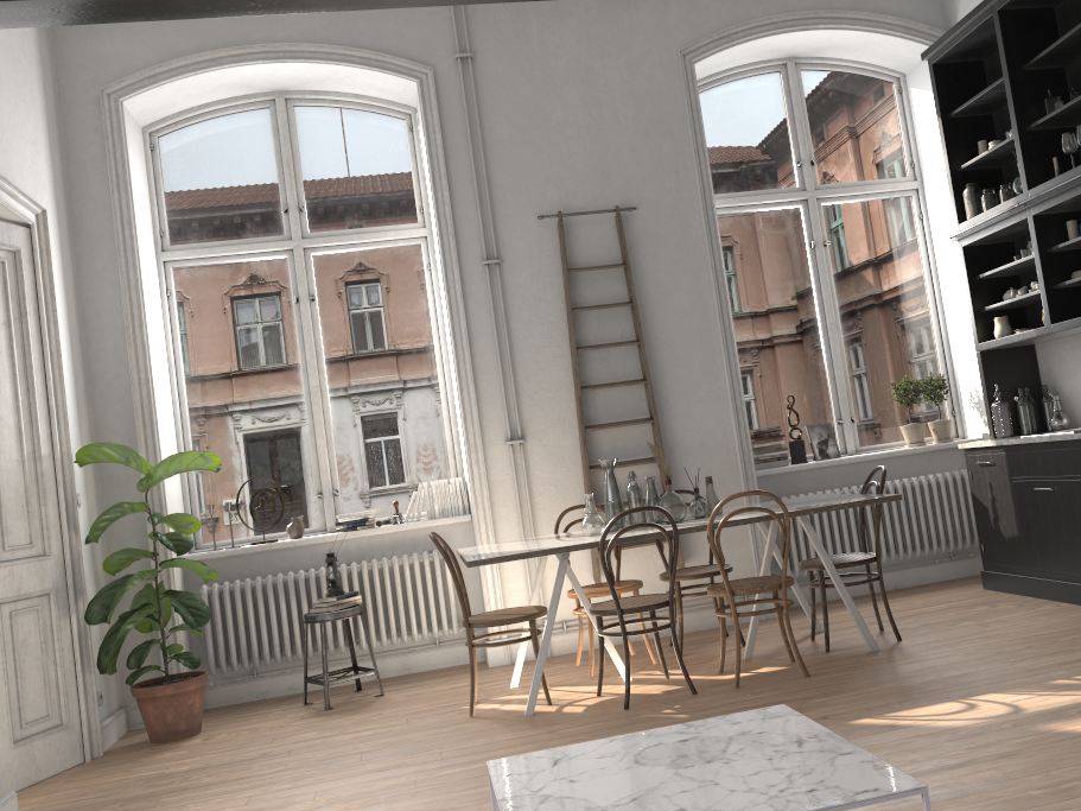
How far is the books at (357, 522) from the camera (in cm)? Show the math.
Opposite edges: (336, 522), (374, 520)
True size: about 24.7 cm
Size in the image = sqrt((374 - 336)^2 + (522 - 520)^2) = 38 px
Focal length: about 1050 px
Depth = focal length * true size / size in the image = 1050 * 24.7 / 38 = 682.5 cm
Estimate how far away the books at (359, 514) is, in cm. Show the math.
Opposite edges: (336, 516), (377, 513)
True size: about 26.1 cm
Size in the image = sqrt((377 - 336)^2 + (516 - 513)^2) = 41 px
Depth = focal length * true size / size in the image = 1050 * 26.1 / 41 = 668.4 cm
